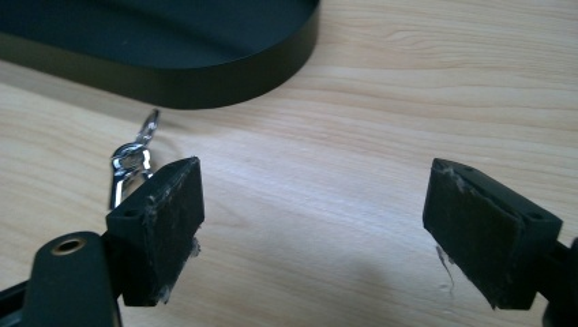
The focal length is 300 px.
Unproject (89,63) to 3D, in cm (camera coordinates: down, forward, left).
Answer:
(-5.2, 15.3, 10.4)

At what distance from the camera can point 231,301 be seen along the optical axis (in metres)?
0.12

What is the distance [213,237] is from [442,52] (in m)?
0.18

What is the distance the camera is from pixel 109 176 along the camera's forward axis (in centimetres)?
14.4

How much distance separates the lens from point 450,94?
17.1 centimetres

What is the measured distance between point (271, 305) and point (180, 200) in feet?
0.20

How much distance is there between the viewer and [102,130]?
0.523ft

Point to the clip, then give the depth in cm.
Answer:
(131, 165), 14.1 cm

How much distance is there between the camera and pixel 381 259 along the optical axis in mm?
123

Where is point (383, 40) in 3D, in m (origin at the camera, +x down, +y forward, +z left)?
(-0.082, 0.197, -0.064)

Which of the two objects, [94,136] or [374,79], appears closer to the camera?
[94,136]

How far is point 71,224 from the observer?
13.2 cm

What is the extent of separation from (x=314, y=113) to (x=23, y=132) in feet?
0.52

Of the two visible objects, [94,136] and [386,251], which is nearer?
[386,251]

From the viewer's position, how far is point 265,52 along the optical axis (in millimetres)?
147

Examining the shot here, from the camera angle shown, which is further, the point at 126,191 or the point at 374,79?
the point at 374,79

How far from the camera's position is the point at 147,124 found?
15.7cm

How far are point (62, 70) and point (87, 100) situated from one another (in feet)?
0.07
